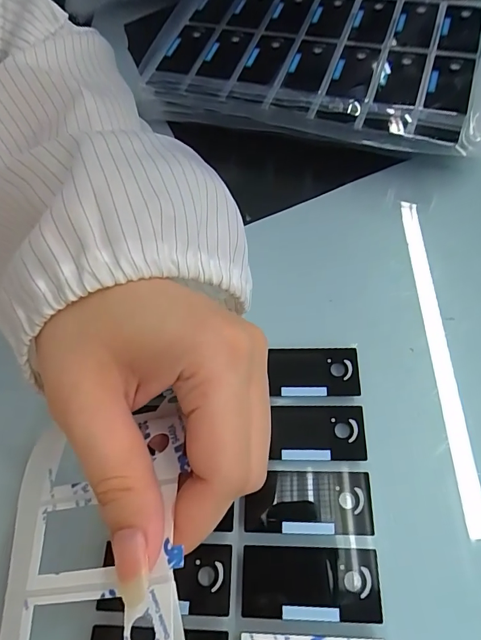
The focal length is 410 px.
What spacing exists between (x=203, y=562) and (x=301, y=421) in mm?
80

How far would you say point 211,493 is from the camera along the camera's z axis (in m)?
0.12

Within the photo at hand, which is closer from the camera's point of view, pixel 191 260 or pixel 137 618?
pixel 137 618

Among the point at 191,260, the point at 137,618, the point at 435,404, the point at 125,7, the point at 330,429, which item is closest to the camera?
the point at 137,618

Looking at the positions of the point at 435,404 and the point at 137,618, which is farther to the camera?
the point at 435,404

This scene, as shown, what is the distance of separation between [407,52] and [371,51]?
2.5 centimetres

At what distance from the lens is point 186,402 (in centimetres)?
12.9

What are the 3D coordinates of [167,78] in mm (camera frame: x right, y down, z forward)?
(-55, -181, 311)

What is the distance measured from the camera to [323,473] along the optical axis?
0.650ft

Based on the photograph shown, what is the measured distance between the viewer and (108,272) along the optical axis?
139mm

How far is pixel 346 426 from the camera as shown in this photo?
0.677 ft

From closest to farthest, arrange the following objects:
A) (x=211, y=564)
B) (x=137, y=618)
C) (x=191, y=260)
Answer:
(x=137, y=618), (x=191, y=260), (x=211, y=564)

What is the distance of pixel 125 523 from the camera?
4.91 inches

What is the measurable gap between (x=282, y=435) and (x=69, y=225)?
138 mm

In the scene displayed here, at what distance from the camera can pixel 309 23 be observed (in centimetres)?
31.9

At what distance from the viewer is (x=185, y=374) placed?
0.13 metres

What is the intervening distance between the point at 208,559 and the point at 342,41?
353mm

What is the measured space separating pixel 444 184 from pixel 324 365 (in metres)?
0.17

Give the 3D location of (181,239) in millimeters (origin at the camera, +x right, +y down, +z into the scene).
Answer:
(-23, -31, 158)

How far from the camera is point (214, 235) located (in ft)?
0.57

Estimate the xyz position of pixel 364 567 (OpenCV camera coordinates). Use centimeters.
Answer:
(5.5, 11.0, 17.7)

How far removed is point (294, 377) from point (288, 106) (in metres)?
0.19

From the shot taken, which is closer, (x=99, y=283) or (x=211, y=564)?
(x=99, y=283)
